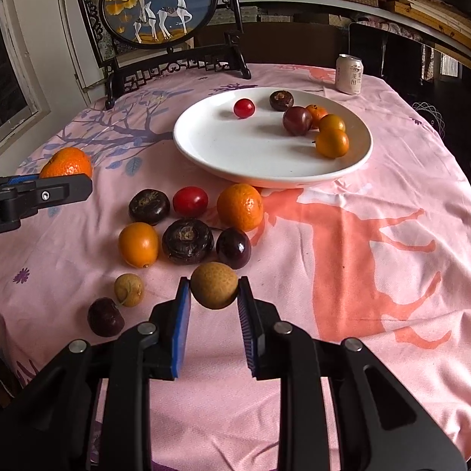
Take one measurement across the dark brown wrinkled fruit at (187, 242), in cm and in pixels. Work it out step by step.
True size ≈ 3.8 cm
Edges: (187, 218), (187, 264)
Size in the image = 264 − 218 = 46 px
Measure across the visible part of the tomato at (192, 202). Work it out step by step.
True size ≈ 3.3 cm
Edges: (172, 202), (208, 202)
Size in the image = 208 − 172 = 36 px
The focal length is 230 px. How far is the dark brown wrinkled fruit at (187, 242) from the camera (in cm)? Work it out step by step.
Depth = focal length × true size ÷ size in the image = 230 × 3.8 ÷ 46 = 19.0 cm
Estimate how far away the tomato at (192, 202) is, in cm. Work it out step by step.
Depth = focal length × true size ÷ size in the image = 230 × 3.3 ÷ 36 = 21.1 cm
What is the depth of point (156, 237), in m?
0.188
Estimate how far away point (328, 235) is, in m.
0.187
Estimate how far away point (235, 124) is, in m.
0.322
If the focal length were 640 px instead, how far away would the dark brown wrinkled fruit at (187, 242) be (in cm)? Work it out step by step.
Depth = focal length × true size ÷ size in the image = 640 × 3.8 ÷ 46 = 52.9 cm
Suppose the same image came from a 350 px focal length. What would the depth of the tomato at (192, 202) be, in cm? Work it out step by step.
Depth = focal length × true size ÷ size in the image = 350 × 3.3 ÷ 36 = 32.1 cm
